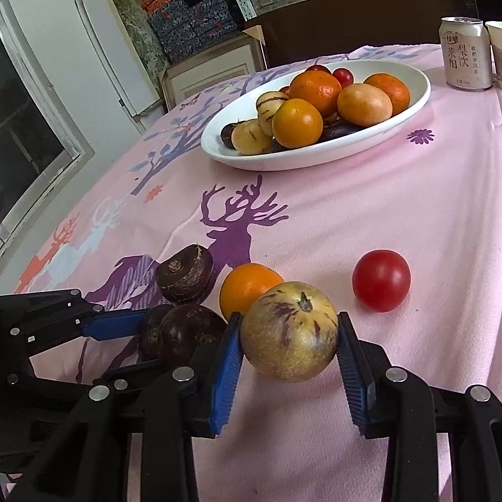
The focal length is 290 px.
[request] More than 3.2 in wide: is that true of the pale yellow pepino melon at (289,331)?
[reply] no
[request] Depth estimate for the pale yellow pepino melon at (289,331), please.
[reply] 96 mm
